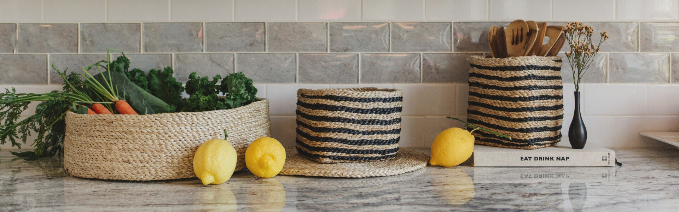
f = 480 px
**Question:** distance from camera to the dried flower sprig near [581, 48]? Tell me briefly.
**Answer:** Estimated at 88.6 cm.

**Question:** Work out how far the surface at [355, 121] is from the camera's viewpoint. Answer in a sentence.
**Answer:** I'd estimate 82.7 cm.

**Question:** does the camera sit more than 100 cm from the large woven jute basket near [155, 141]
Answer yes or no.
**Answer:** no

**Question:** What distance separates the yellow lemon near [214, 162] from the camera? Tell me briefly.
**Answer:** 74.7 cm, roughly.

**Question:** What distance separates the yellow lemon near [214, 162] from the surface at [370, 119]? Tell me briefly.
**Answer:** Around 27.1 cm.

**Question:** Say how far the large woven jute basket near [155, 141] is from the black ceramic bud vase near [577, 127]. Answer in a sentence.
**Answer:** The distance is about 75.7 cm.

